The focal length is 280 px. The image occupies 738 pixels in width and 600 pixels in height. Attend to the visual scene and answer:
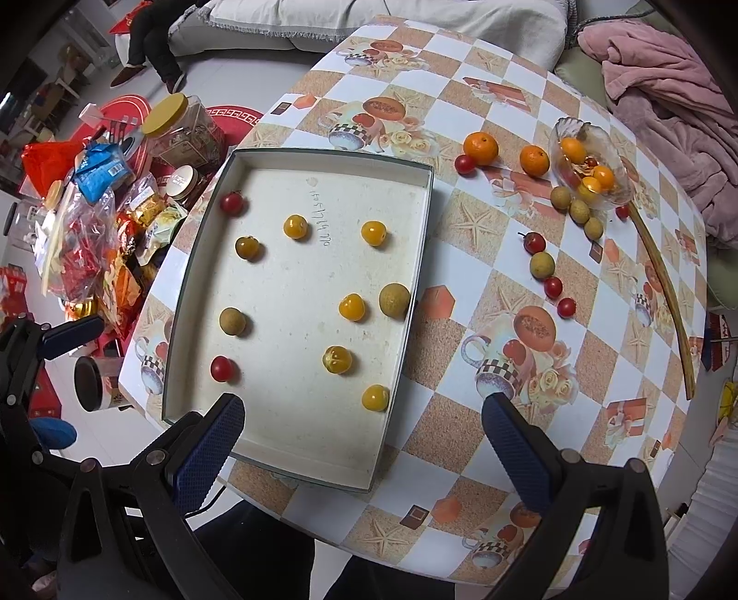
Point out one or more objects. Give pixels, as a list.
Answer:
- glass dish [591,166]
- thin wooden stick [664,296]
- pink blanket [669,93]
- shallow white tray [415,259]

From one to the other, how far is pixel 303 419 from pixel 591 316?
315 millimetres

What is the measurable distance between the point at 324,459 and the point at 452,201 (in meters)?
0.277

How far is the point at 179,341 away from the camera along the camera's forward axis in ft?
0.766

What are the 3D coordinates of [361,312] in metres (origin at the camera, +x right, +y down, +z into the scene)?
(-0.001, -0.002, 0.233)

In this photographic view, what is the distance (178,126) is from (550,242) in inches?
23.77

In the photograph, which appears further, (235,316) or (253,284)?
(253,284)

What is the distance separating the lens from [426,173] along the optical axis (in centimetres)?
23.8

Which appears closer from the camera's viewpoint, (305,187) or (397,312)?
(397,312)

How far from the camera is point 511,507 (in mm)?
217

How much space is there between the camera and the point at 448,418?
9.28 inches

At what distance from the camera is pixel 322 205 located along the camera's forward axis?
0.260 meters

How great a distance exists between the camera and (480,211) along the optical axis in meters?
0.255

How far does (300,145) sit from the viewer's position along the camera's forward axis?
276 millimetres

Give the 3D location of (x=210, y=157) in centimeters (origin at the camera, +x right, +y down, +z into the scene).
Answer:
(-31.8, -32.9, 46.4)

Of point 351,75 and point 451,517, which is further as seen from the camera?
point 351,75

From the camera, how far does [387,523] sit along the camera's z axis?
22.0cm

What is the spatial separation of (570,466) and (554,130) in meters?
0.338
